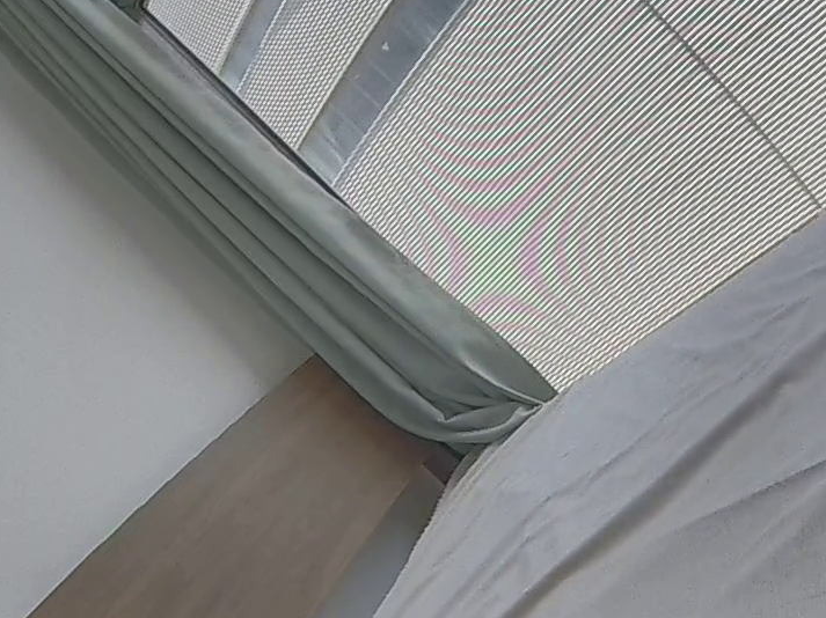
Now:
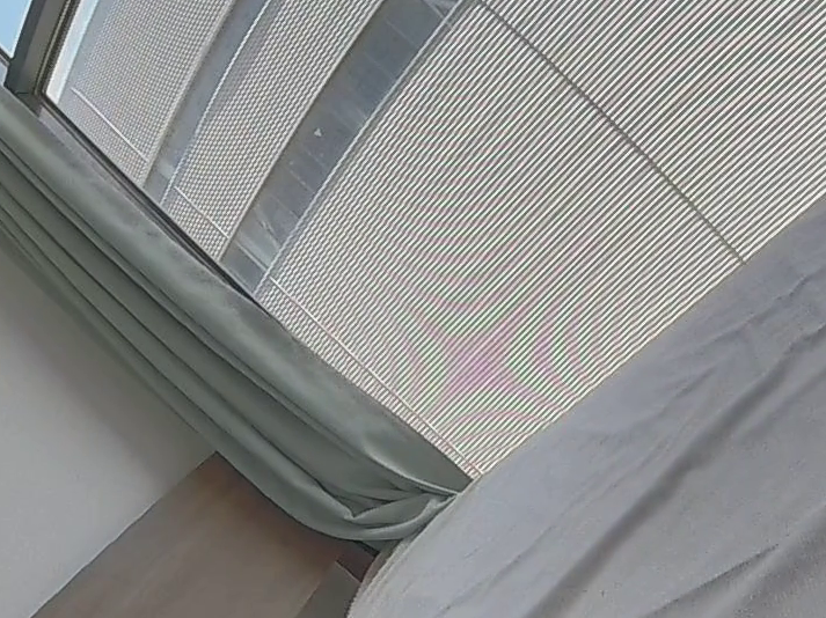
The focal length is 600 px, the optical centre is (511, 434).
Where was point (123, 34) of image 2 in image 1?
out of view
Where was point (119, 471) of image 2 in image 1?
[225, 369]
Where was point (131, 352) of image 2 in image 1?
[237, 257]
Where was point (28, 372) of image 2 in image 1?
[136, 274]
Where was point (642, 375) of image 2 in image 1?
[734, 301]
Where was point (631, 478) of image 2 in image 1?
[729, 389]
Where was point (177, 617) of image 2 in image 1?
[281, 504]
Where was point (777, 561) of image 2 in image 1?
out of view
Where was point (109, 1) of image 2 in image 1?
out of view
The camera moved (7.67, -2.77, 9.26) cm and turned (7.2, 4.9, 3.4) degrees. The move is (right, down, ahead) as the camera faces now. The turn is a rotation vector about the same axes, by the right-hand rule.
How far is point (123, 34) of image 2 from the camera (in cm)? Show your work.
Same point in image 1: out of view, so can't triangulate
Estimated depth ≈ 111.2 cm
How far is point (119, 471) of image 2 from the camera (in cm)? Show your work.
Same point in image 1: (225, 369)
Lens distortion: too large to triangulate
Estimated depth ≈ 119.0 cm
